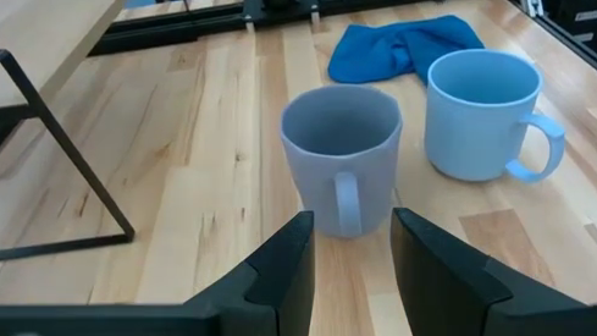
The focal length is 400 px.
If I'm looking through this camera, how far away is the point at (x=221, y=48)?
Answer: 0.616 m
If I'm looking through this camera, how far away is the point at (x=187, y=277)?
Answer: 0.319 m
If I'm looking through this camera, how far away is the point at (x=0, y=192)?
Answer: 0.430 m
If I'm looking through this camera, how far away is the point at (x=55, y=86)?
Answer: 0.284 m
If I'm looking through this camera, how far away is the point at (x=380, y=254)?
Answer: 0.309 m
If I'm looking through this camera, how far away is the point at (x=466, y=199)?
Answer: 0.335 m
